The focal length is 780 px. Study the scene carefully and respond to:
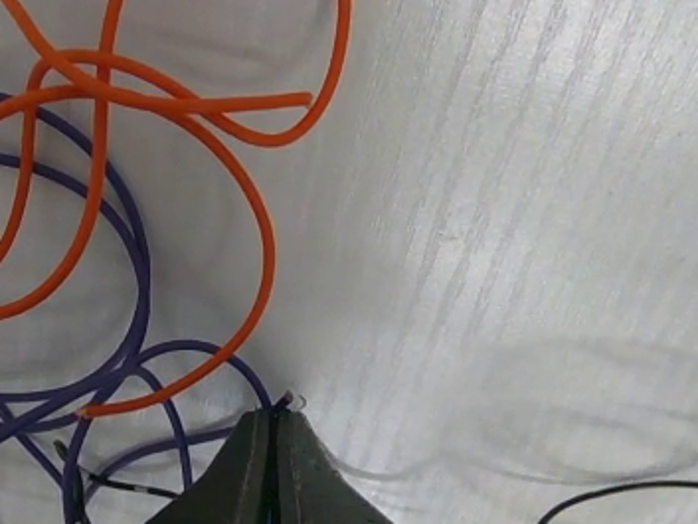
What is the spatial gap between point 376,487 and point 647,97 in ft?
0.30

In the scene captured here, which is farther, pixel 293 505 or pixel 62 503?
pixel 62 503

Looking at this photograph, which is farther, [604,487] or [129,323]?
[604,487]

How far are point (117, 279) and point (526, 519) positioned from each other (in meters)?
0.10

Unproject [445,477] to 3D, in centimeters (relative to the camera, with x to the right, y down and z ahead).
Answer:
(2.0, 4.6, 16.6)

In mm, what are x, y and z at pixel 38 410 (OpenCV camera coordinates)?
(-62, 29, 145)

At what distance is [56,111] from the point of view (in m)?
0.12

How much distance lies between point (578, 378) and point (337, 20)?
8.3 centimetres

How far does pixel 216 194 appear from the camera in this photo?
0.436 feet

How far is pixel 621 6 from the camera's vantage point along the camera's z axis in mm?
125

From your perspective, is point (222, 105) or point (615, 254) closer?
point (222, 105)

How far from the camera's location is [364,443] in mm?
160

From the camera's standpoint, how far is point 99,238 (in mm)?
134

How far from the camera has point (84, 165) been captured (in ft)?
0.42

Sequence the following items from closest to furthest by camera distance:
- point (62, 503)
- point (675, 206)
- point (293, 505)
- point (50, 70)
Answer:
point (293, 505) < point (50, 70) < point (675, 206) < point (62, 503)

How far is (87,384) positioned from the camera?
0.14m

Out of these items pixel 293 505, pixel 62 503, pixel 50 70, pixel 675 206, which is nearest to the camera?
pixel 293 505

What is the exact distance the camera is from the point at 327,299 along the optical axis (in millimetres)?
144

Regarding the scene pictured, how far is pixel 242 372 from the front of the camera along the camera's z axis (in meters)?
0.15

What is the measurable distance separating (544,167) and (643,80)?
20mm

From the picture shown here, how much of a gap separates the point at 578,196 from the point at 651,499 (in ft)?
0.25

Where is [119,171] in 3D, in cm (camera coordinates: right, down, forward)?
(-3.9, -1.5, 12.9)

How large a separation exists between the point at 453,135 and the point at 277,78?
30mm
